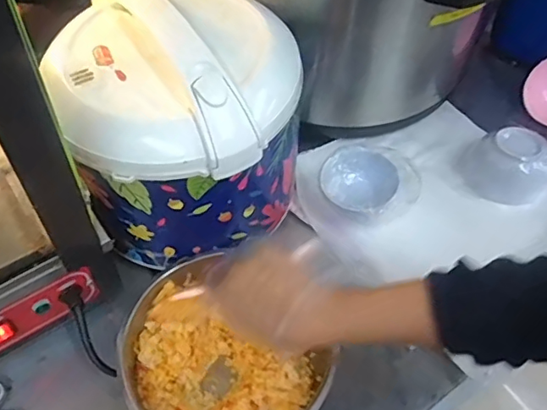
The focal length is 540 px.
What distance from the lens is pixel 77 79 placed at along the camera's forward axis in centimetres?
46.5

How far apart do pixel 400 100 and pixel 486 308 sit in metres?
0.40

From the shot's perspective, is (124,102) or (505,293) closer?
(505,293)

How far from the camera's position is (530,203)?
0.67 metres

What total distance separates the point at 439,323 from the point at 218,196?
21.8cm

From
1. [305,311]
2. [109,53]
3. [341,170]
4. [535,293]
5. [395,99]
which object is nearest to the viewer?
[535,293]

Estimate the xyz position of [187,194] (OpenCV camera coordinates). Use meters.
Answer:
(-0.078, -0.009, 0.482)

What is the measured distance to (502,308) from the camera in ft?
1.32

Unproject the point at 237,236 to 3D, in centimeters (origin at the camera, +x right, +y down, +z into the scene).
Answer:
(-3.8, 3.2, 55.9)

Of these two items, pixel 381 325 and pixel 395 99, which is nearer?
pixel 381 325

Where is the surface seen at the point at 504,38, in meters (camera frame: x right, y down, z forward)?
(0.339, -0.247, 0.819)

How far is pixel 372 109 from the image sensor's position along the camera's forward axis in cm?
73.0

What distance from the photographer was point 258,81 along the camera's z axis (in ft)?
1.74

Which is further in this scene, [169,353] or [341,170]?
[341,170]

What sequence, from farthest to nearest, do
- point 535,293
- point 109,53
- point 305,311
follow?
point 109,53, point 305,311, point 535,293

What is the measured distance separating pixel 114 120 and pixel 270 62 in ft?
0.55

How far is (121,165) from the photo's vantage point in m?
0.44

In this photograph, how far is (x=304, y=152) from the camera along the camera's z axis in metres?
0.73

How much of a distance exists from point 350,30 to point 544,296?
37.6 cm

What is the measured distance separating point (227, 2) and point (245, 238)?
0.24 m

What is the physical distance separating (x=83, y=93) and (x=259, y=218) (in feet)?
0.72

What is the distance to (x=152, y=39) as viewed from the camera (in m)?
0.49

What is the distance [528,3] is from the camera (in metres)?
0.75
